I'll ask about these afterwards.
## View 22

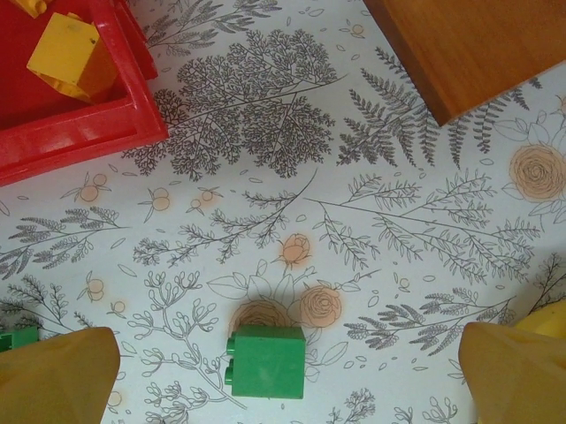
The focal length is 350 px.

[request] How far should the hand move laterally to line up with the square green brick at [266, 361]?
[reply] Looks like 0.011 m to the left.
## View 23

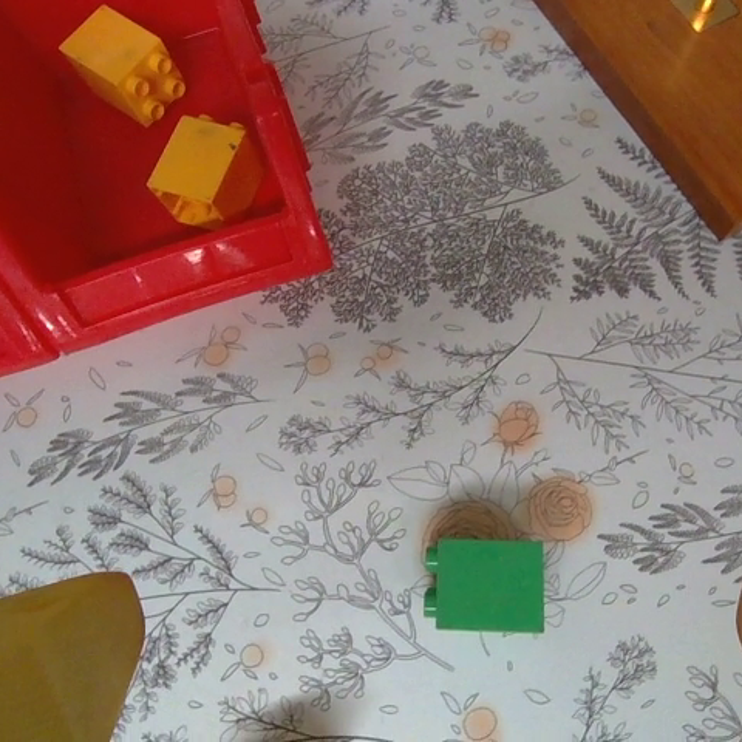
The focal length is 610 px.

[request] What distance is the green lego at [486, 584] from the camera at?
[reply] I'd say 0.216 m.
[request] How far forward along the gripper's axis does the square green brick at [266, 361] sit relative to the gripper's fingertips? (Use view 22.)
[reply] Roughly 0.064 m.
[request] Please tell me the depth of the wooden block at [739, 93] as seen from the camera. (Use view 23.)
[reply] I'd say 0.284 m.
